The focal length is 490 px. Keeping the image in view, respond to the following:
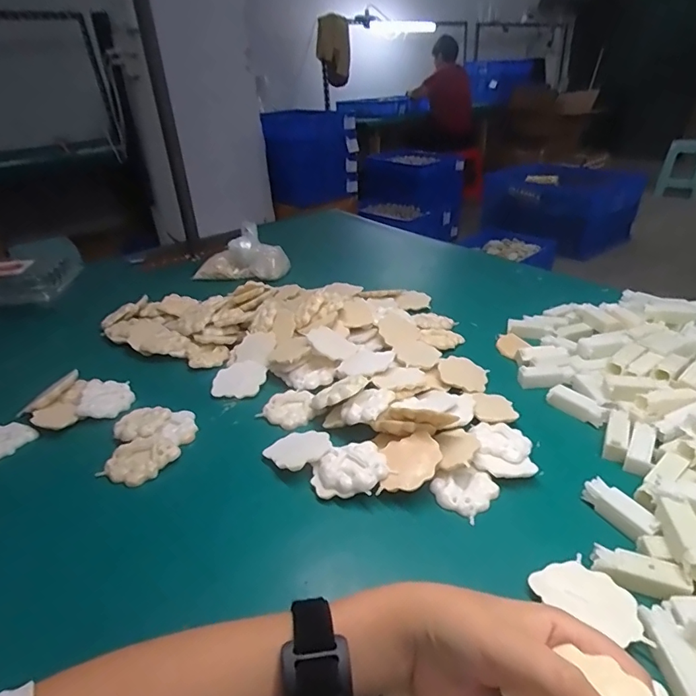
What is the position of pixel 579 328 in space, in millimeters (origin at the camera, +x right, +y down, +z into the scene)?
(315, -27, 664)

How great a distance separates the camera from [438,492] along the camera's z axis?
0.43 m

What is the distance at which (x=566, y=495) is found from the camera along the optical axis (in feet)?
1.40

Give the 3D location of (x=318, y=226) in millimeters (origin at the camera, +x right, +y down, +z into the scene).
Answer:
(-80, -333, 1332)

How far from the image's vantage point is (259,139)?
7.923ft

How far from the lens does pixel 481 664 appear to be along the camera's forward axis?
9.49 inches

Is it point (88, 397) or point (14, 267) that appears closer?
point (88, 397)

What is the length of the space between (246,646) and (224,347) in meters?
0.45

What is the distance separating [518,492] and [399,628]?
20.7 centimetres

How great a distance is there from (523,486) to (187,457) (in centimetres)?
32.8

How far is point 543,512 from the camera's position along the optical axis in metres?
0.41

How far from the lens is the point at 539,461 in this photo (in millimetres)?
466

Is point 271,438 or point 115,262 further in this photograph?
point 115,262

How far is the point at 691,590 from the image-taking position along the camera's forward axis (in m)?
0.33

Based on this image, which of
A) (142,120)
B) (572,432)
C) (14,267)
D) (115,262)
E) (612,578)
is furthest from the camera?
(142,120)

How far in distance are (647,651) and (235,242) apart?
2.603 ft

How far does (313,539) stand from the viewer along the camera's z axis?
428 millimetres

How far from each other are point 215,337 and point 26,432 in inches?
9.90

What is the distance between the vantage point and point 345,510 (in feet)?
1.42

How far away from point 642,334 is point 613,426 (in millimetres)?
186

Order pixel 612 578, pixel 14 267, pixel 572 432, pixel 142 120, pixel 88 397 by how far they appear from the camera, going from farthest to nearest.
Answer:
pixel 142 120, pixel 14 267, pixel 88 397, pixel 572 432, pixel 612 578

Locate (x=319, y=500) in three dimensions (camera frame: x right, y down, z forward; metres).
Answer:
(-0.025, 0.138, 0.439)

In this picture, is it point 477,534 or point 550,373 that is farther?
point 550,373
